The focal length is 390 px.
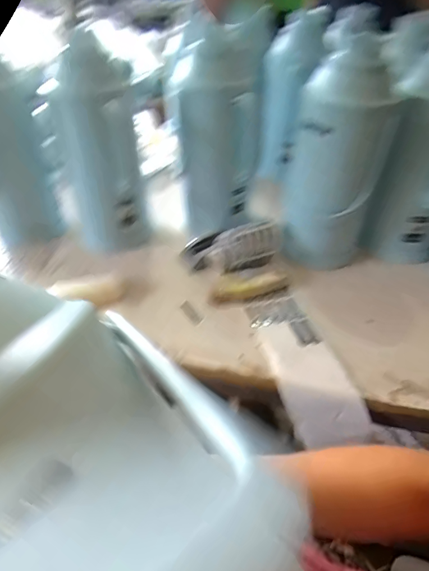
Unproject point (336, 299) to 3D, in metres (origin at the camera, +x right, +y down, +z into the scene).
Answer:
(0.209, 0.025, 0.663)

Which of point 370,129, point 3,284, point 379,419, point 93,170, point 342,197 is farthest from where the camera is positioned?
point 342,197

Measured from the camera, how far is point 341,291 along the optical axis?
0.68 meters

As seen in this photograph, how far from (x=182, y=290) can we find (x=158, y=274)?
5.8 cm

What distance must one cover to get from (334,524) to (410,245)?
0.54 metres

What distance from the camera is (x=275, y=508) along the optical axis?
358 mm

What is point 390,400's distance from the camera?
0.52m

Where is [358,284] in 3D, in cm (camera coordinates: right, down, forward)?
(25.9, -0.3, 69.4)

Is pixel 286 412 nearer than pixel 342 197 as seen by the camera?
Yes

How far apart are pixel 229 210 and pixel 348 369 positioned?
39.5cm

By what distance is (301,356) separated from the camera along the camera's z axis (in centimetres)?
56.8

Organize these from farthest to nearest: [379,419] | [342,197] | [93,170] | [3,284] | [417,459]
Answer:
[342,197]
[93,170]
[379,419]
[417,459]
[3,284]

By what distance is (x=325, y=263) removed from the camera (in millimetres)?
722

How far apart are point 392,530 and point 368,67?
1.904 ft

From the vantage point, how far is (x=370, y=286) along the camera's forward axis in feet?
2.26

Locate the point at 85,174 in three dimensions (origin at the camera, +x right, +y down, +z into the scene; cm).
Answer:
(-23.7, -20.3, 70.6)

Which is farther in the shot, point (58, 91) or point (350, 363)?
point (58, 91)

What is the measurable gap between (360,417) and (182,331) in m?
0.29

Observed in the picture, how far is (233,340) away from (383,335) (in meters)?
0.24

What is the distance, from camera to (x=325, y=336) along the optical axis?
0.59m

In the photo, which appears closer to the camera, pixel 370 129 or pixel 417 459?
pixel 417 459

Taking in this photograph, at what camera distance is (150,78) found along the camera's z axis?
2.09 m

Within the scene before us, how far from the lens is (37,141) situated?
0.71 m
